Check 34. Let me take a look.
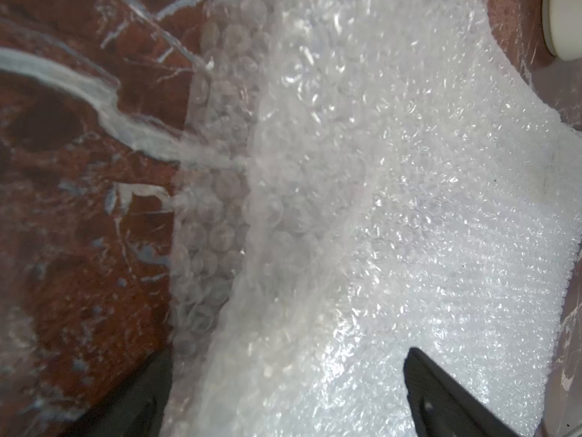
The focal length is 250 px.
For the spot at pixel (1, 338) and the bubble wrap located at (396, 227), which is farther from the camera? the bubble wrap located at (396, 227)
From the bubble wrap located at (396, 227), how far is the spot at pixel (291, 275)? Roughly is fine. 73 mm
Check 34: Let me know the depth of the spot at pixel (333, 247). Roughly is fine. 130 mm
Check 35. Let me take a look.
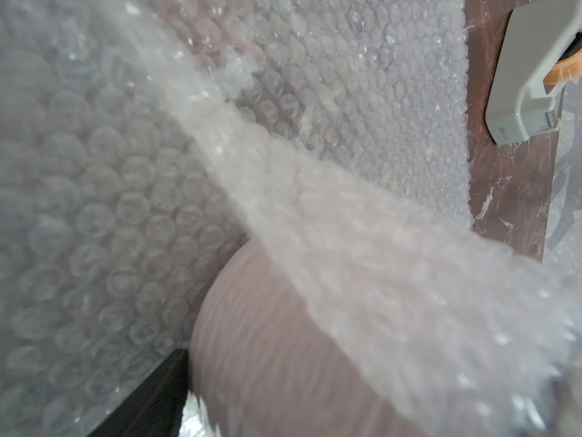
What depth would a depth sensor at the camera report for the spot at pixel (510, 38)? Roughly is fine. 241 mm
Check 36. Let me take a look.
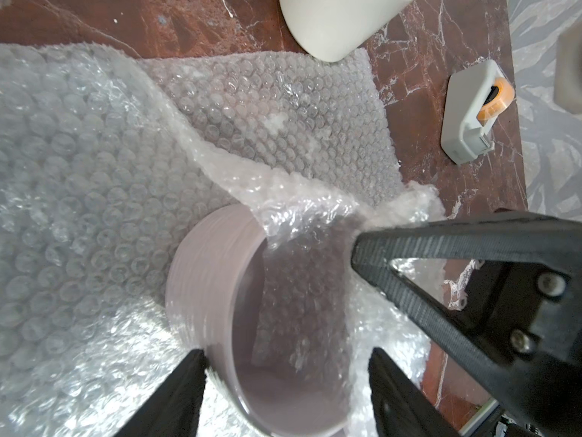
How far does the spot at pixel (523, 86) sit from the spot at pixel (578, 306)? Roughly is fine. 690 mm
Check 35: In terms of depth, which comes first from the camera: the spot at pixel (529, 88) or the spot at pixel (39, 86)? the spot at pixel (39, 86)
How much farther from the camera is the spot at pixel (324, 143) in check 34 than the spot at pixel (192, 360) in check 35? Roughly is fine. 29 mm
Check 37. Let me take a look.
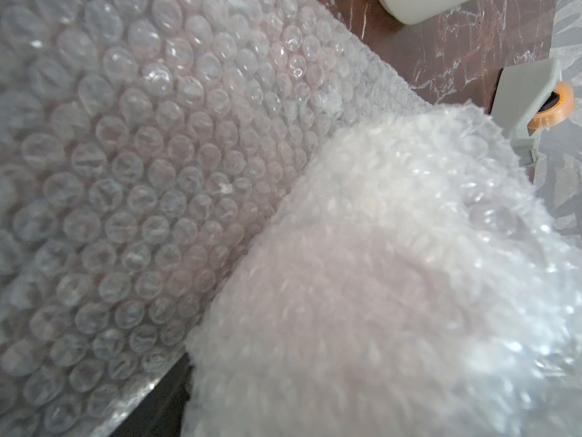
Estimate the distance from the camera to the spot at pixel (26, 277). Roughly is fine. 72 mm
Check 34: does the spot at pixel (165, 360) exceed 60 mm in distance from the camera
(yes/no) yes
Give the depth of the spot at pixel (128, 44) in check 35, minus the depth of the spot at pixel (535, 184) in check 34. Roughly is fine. -164 mm
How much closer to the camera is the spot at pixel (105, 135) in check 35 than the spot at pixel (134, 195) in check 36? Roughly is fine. 69 mm
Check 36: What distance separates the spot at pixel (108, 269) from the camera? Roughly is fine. 138 mm
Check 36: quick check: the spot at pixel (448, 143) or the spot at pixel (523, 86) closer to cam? the spot at pixel (448, 143)
